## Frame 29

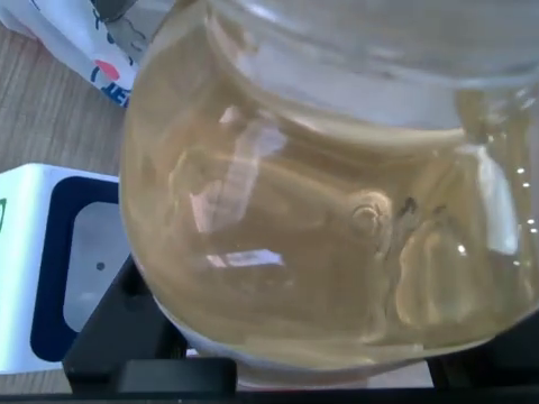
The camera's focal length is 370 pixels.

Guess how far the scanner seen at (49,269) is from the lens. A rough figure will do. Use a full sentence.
In this image, the depth of the scanner seen at (49,269) is roughly 159 millimetres.
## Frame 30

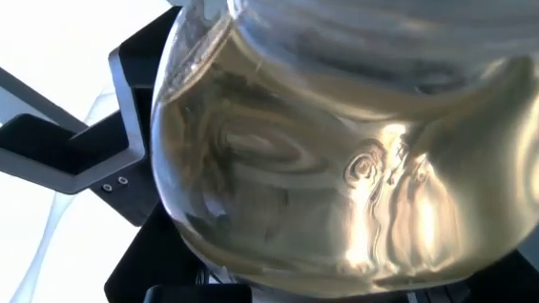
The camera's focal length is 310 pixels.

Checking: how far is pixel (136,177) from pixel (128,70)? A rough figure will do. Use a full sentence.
The segment joining pixel (136,177) and pixel (128,70) has a length of 96 millimetres.
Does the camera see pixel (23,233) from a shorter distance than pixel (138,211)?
Nope.
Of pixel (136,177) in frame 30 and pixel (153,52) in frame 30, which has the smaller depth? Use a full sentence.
Weighing pixel (136,177) in frame 30 against pixel (153,52) in frame 30 for camera distance, the nearer is pixel (153,52) in frame 30.
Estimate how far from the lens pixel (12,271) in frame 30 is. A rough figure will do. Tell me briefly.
The scene depth at pixel (12,271) in frame 30 is 704 millimetres.
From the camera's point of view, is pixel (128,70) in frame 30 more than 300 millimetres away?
Nope.
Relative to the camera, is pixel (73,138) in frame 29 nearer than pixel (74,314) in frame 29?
Nope.
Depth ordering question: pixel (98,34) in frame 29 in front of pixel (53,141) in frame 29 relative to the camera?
Yep.
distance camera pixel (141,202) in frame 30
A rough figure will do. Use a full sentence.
The camera sees pixel (141,202) in frame 30 at a depth of 239 millimetres.
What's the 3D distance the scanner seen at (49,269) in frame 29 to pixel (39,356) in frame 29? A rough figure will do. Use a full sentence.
A string stretched from the scanner seen at (49,269) in frame 29 to pixel (39,356) in frame 29 would measure 37 millimetres.
